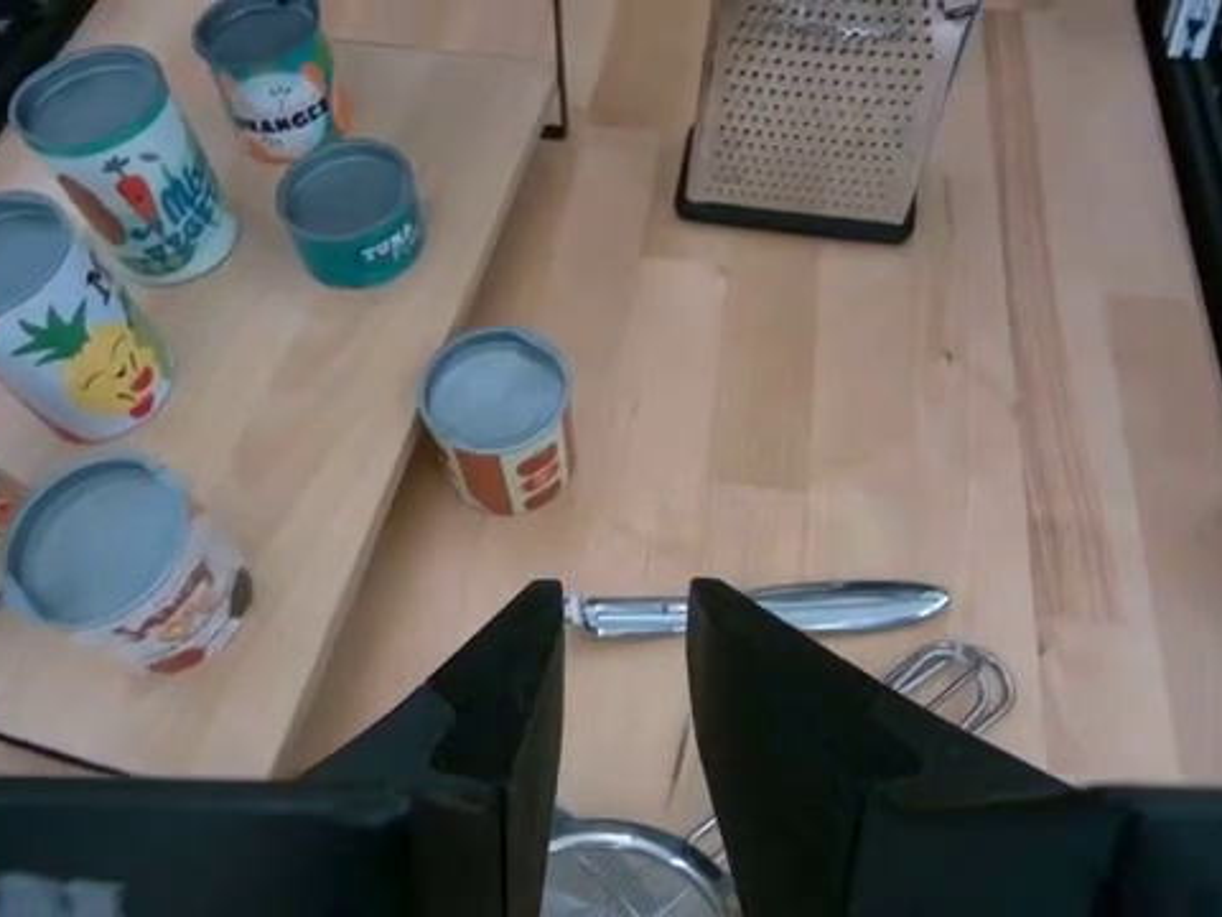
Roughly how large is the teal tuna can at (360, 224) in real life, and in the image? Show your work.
Real span ~ 6.9 cm
Edge pixels: (323, 149), (388, 279)
Apparent span = sqrt((388 - 323)**2 + (279 - 149)**2) = 145 px
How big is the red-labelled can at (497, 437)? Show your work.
Real span ~ 8.0 cm
Edge pixels: (490, 330), (503, 513)
Apparent span = sqrt((503 - 490)**2 + (513 - 330)**2) = 183 px
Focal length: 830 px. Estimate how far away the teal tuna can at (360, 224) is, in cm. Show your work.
Depth = focal length * real span / apparent span = 830 * 6.9 / 145 = 39.5 cm
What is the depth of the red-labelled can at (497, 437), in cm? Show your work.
Depth = focal length * real span / apparent span = 830 * 8.0 / 183 = 36.3 cm
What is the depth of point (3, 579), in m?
0.257
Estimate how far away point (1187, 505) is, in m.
0.358
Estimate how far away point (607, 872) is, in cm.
26.9
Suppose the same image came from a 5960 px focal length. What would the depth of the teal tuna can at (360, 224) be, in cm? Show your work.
Depth = focal length * real span / apparent span = 5960 * 6.9 / 145 = 283.6 cm
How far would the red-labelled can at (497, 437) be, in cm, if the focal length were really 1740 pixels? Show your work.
Depth = focal length * real span / apparent span = 1740 * 8.0 / 183 = 76.1 cm
